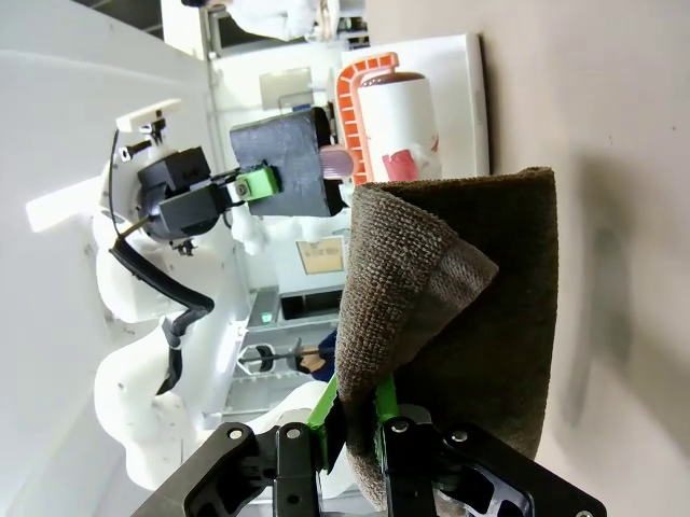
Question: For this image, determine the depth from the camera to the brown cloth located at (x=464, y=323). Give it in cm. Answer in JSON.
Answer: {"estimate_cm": 13.2}

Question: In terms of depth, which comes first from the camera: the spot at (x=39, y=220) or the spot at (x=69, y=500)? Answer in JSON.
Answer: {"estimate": "spot at (x=69, y=500)"}

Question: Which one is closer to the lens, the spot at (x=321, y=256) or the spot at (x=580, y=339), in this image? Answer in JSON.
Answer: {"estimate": "spot at (x=580, y=339)"}

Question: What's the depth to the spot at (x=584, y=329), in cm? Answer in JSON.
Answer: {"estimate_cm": 17.1}

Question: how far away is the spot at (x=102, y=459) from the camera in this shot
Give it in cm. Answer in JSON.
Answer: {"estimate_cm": 189.5}

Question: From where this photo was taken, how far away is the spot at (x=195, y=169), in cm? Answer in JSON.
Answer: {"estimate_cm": 37.4}

